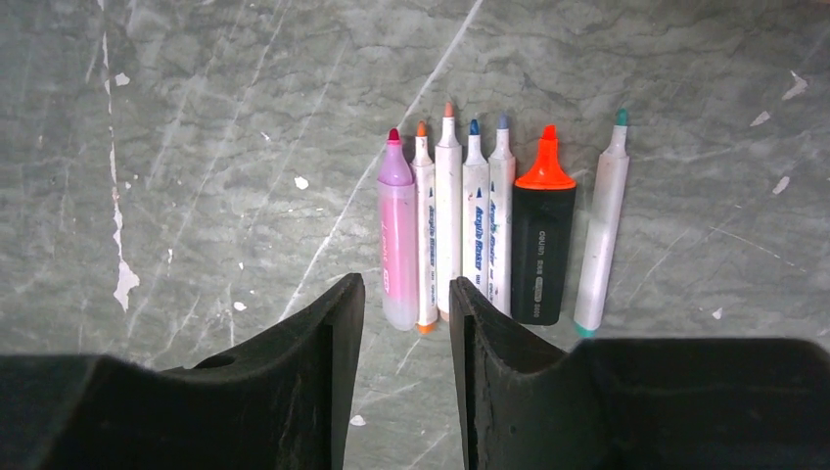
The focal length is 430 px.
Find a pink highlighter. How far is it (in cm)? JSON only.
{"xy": [395, 181], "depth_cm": 19.8}
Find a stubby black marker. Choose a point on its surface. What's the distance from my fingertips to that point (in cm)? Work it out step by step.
Where the fingertips would meet: pixel (406, 286), depth ≈ 14.9 cm
Stubby black marker: pixel (545, 186), depth ≈ 18.8 cm
Forward = object depth − fingertip depth = 18.8 − 14.9 = 3.9 cm
Right of the fingertips ≈ 6.0 cm
Down from the fingertips ≈ -3.9 cm
Distance = √(forward² + right² + down²) = √(3.9² + 6.0² + (-3.9)²) = 8.1 cm
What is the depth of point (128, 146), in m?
0.24
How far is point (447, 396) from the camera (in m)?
0.26
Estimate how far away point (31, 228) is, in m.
0.28
